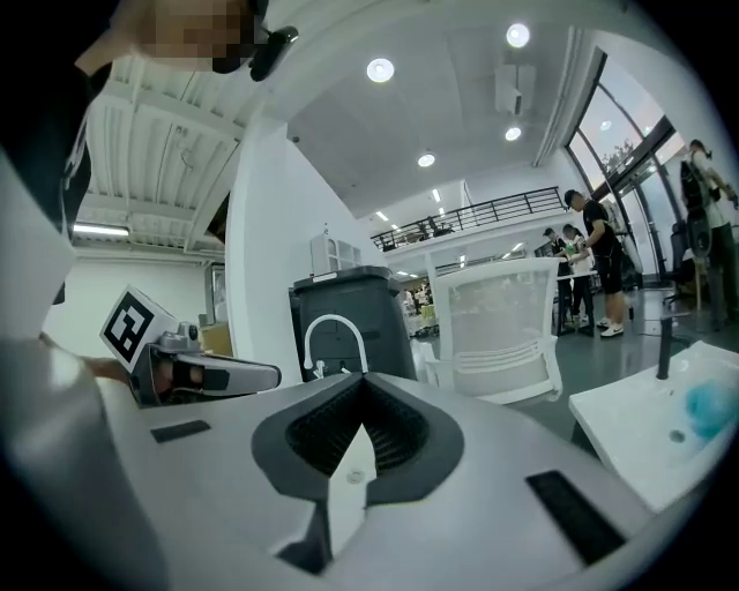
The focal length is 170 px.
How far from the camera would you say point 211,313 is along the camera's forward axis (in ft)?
6.160

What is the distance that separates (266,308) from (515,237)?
6.360 m

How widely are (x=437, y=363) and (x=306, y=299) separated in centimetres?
70.1

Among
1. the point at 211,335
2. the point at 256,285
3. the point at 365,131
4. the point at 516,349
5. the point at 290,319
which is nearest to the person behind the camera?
the point at 516,349

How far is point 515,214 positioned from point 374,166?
463.0cm

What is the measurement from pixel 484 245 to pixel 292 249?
550.7cm

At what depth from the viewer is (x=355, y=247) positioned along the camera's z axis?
2995 millimetres

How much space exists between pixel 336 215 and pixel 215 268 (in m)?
2.164

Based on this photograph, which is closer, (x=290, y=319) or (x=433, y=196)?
(x=290, y=319)

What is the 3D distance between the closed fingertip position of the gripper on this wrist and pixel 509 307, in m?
0.614

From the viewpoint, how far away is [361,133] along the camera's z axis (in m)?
3.681

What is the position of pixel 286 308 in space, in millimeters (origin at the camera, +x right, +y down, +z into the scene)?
(-416, 98, 854)

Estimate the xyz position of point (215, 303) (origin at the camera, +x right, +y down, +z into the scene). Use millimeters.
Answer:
(-1978, 172, 1845)

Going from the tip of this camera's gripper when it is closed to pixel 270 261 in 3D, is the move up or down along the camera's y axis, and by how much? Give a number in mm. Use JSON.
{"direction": "up", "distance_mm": 198}

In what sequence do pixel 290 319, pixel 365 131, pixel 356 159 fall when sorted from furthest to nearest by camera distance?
pixel 356 159 → pixel 365 131 → pixel 290 319

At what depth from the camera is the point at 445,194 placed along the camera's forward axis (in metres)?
5.380

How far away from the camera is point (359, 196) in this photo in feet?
18.791

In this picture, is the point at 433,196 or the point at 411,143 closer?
the point at 411,143

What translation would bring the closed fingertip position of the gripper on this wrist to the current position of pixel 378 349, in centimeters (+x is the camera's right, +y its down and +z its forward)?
(5.9, 22.3, 67.7)

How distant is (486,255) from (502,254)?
531 millimetres

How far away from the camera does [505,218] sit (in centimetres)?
420.9

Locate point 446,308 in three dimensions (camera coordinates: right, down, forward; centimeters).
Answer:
(26.2, 6.2, 54.3)

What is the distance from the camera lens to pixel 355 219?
3718 millimetres

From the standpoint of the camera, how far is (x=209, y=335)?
1.263 metres

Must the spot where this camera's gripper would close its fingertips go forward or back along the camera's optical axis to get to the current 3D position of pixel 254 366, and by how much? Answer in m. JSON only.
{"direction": "forward", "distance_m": 0.039}

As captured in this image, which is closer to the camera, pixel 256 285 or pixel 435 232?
pixel 256 285

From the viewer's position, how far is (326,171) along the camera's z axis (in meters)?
4.851
